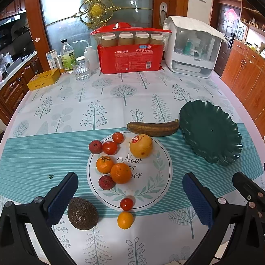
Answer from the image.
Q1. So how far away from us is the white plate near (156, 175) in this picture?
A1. 10.7 inches.

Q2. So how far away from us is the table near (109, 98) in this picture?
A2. 16.8 inches.

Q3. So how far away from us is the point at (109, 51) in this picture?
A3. 16.6 inches.

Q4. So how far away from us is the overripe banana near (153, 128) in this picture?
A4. 12.2 inches.

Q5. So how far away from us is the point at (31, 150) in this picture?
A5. 11.7 inches.

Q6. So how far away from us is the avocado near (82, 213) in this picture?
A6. 6.7 inches.

